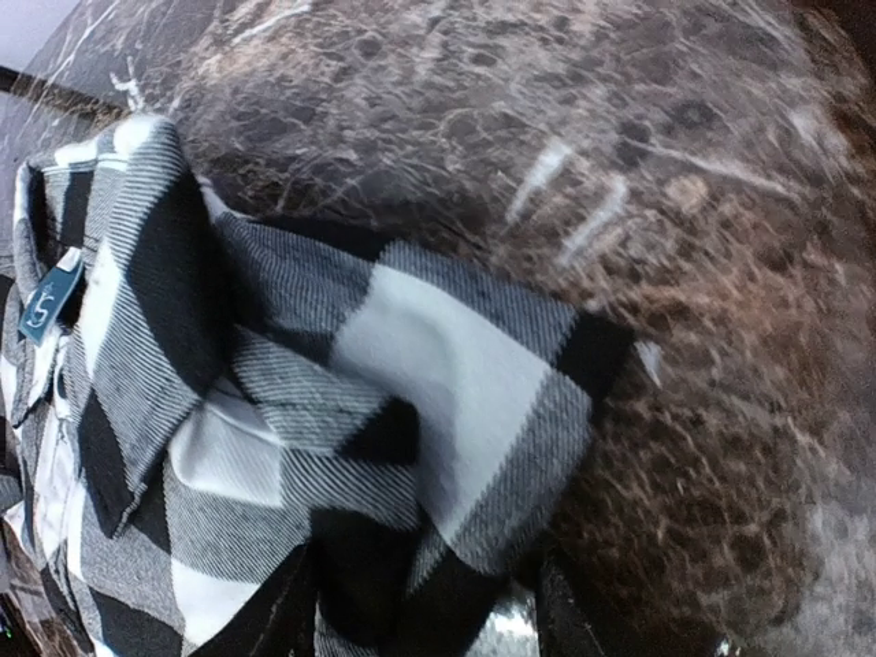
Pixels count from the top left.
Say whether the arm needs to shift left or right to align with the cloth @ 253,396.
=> For the cloth @ 253,396, it's left.
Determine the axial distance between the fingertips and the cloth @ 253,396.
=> 0.2 in more.
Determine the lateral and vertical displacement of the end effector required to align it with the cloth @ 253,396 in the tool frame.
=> You'd move 1.2 in to the left and 1.6 in up.
